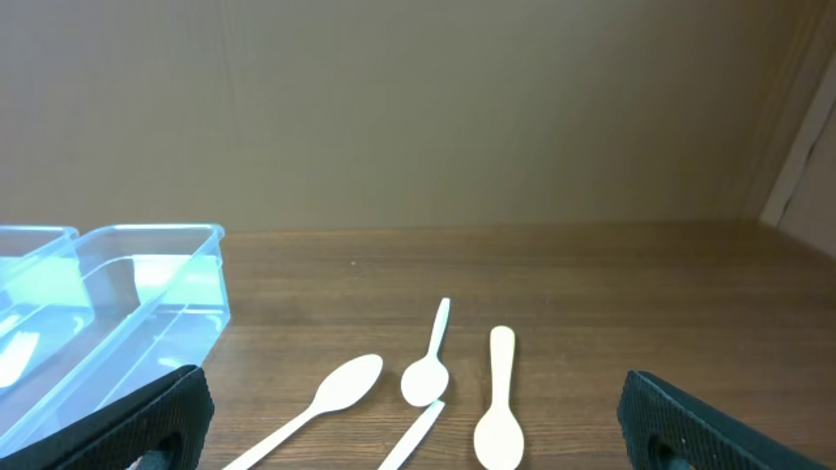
- From this vantage point, how far off is the white spoon near (x=344, y=387)?
- Close to 34.3 cm.
- sideways offset the white spoon near (x=344, y=387) vs gripper
- About 5.8 cm to the left, I think.
